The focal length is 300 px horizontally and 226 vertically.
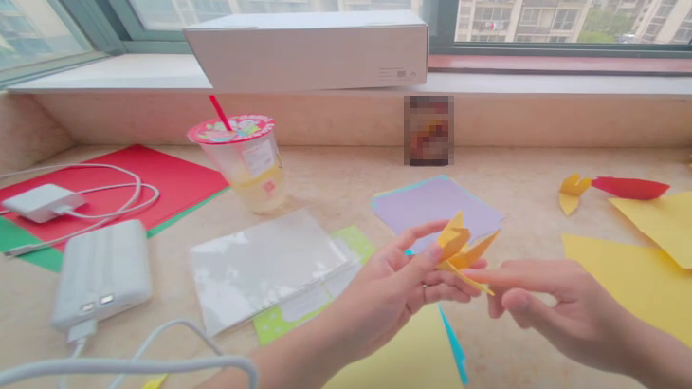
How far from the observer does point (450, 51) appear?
0.633 meters

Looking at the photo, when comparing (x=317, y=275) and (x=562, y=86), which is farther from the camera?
(x=562, y=86)

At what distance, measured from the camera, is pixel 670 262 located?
0.325 metres

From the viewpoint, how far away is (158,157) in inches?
26.96

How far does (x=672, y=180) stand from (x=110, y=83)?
1.045 meters

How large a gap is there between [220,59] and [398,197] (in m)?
0.442

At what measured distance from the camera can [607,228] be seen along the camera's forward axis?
0.377 m

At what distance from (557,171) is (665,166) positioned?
228 millimetres

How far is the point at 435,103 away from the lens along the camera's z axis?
47.7cm

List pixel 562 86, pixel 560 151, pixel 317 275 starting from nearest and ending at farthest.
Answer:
pixel 317 275 → pixel 562 86 → pixel 560 151

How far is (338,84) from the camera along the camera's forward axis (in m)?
0.510

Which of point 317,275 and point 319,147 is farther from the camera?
point 319,147

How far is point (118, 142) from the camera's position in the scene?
0.725 meters

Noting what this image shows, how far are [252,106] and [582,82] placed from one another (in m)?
0.652

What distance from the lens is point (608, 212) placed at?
396 mm

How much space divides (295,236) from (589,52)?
83.4cm

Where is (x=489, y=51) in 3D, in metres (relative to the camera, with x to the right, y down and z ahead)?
(0.345, -0.459, 0.607)

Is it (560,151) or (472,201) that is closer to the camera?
(472,201)

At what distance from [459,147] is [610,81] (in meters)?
0.357

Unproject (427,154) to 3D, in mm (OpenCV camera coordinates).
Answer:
(145, -92, 525)

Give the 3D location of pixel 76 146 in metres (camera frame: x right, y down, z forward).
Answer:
(-0.544, -0.147, 0.757)

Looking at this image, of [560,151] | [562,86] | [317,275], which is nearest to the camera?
[317,275]

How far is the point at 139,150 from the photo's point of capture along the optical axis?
2.370ft
